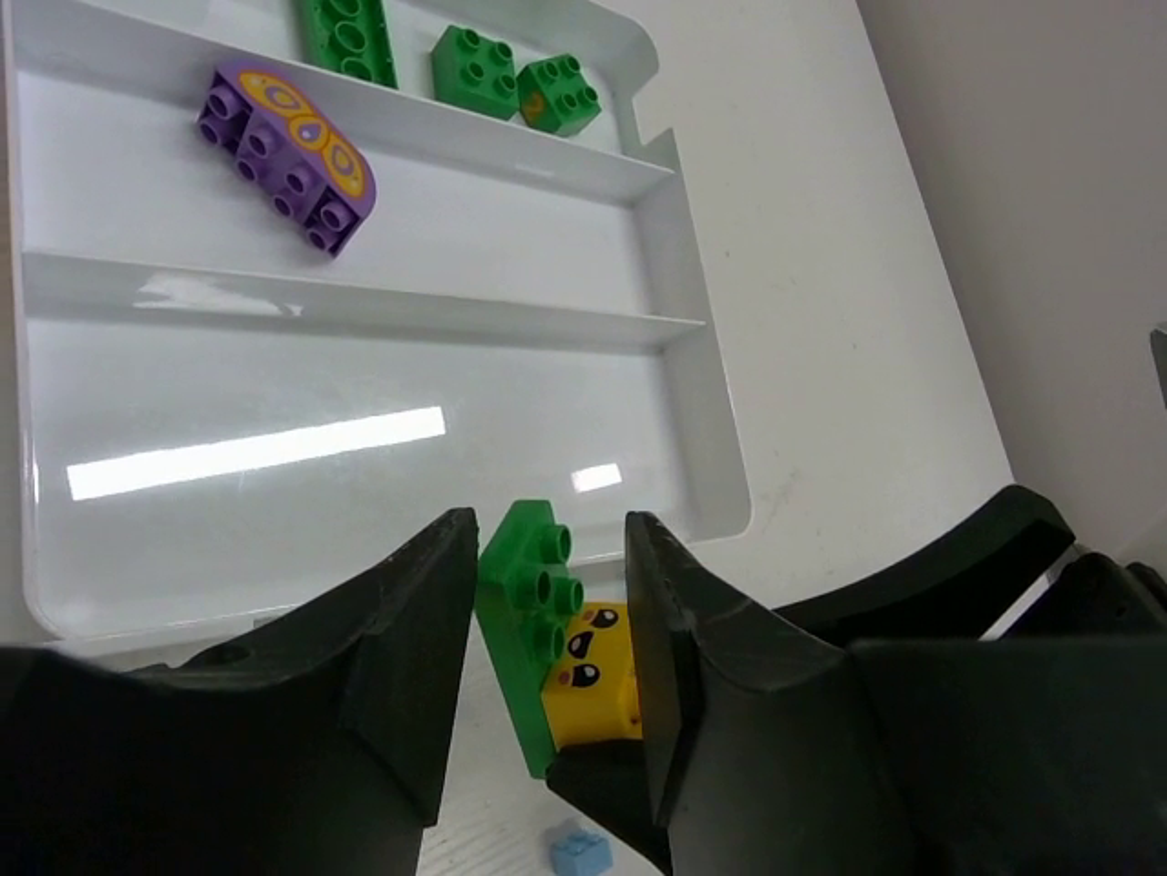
Which of the purple brick @ 285,146 or the square green brick @ 557,99 is the shorter distance from the camera?
[a] the purple brick
[b] the square green brick
a
The purple brick @ 285,146 — how wide is it in reality?
[a] 6 cm
[b] 3 cm
[c] 2 cm
b
